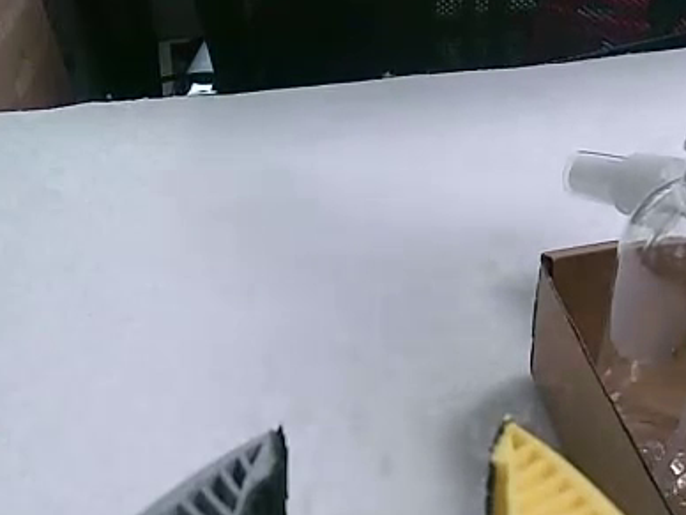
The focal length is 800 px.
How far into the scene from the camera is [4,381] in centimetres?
30.6

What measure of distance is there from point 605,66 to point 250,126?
208 mm

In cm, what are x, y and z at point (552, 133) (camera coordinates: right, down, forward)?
(10.8, -6.4, 41.4)

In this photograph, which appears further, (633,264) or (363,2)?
(363,2)

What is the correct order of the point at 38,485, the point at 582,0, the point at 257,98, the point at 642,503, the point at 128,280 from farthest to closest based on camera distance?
the point at 582,0, the point at 257,98, the point at 128,280, the point at 38,485, the point at 642,503

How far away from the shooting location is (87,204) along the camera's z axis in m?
0.402

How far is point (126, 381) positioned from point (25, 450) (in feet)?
0.138

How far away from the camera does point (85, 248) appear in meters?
0.372

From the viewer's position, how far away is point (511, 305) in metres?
0.315

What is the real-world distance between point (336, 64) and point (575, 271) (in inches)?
19.94

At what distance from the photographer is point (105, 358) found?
1.024 ft

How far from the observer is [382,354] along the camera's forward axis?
0.982 feet

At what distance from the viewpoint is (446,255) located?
34.3 cm

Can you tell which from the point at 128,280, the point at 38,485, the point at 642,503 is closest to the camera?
the point at 642,503

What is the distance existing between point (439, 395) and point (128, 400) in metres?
0.114

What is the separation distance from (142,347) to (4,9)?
1.226 m

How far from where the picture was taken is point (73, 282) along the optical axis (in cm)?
35.2

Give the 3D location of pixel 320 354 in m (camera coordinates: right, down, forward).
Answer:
(-0.008, 0.037, 0.302)

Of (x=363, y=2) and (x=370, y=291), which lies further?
(x=363, y=2)

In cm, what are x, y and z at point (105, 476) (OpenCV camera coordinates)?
(-7.9, 7.3, 26.5)

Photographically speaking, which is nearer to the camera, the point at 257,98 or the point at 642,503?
the point at 642,503

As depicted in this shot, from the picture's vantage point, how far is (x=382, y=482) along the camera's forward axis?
0.254 m

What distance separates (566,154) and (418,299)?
12.9cm
